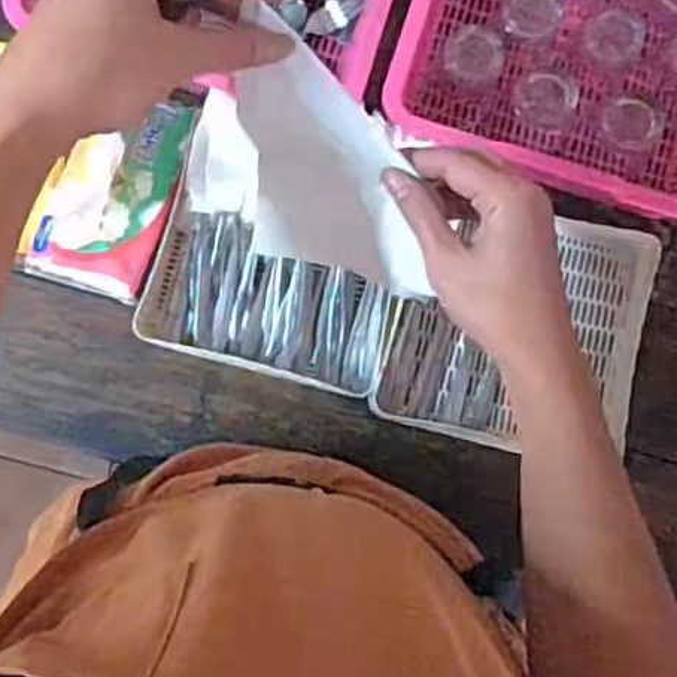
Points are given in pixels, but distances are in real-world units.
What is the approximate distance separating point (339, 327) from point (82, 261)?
23.3cm

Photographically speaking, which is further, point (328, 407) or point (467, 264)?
point (328, 407)

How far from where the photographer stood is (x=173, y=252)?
75.7cm

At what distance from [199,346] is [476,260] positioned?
0.349 meters

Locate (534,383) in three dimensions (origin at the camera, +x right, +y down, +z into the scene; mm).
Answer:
(103, 23, 459)

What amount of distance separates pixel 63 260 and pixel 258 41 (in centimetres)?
40.0

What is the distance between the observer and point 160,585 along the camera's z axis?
1.149 feet

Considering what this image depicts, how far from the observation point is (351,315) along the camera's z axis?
75.8 cm

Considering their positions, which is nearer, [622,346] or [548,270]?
[548,270]

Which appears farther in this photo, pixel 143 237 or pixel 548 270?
pixel 143 237

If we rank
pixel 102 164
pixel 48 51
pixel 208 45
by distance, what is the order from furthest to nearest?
pixel 102 164
pixel 208 45
pixel 48 51

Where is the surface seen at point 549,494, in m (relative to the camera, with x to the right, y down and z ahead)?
(0.108, 0.079, 0.454)

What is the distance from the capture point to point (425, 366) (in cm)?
77.7

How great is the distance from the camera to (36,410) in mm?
773

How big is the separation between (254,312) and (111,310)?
0.439 feet

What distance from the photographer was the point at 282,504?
1.434ft

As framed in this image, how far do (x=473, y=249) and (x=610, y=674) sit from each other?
0.716 feet

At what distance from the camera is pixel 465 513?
29.51 inches

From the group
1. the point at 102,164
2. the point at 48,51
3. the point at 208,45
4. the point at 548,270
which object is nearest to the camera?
the point at 48,51

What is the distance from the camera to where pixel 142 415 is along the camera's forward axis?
773mm

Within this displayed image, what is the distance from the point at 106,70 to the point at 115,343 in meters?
0.442

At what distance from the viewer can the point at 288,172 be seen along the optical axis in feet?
1.626

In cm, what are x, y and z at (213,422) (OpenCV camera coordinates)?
(-11.2, 7.4, 76.6)
